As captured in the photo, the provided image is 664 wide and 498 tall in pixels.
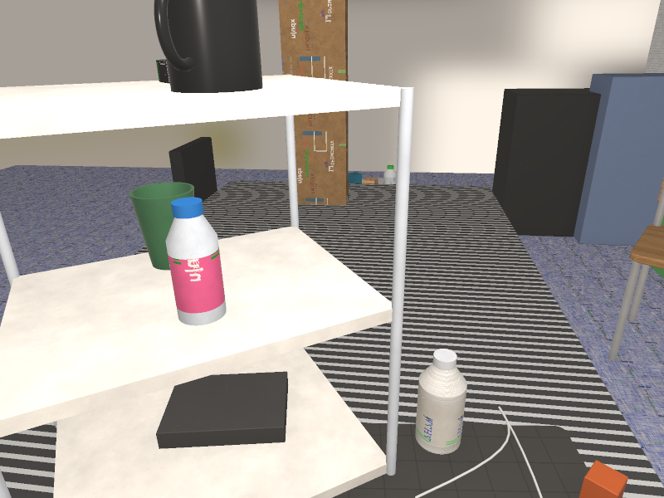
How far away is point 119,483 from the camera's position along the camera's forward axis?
0.595 meters

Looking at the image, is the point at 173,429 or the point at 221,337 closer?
the point at 221,337

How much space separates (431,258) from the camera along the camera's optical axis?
4.083ft

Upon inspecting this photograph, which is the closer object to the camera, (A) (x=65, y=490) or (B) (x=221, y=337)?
(B) (x=221, y=337)

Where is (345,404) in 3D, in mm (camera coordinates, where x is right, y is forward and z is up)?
(21, 719, -236)

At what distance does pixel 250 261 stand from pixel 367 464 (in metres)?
0.307

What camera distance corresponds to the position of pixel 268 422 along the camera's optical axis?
0.648 m

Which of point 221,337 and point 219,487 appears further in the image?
point 219,487

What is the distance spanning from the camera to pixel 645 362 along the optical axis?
187.9 centimetres

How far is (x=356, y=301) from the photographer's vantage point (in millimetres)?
540

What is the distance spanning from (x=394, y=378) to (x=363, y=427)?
15.9 centimetres

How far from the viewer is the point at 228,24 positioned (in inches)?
15.97

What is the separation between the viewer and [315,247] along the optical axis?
687 mm

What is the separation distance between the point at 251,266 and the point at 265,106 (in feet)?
0.946

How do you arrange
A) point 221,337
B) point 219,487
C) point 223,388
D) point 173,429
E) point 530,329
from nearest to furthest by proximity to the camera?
point 221,337 < point 219,487 < point 173,429 < point 223,388 < point 530,329

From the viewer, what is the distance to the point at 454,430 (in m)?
0.636

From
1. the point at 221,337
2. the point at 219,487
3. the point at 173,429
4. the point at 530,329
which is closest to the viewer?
the point at 221,337

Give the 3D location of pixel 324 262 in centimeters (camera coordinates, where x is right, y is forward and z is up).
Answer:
(-1.1, 63.9, -1.8)

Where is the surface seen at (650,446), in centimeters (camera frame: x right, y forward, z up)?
(99.7, 148.7, -62.0)

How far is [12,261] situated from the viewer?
60.4cm

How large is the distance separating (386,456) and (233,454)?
0.666 feet

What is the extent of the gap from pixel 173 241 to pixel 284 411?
322 millimetres

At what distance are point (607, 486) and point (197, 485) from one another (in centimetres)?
49.0
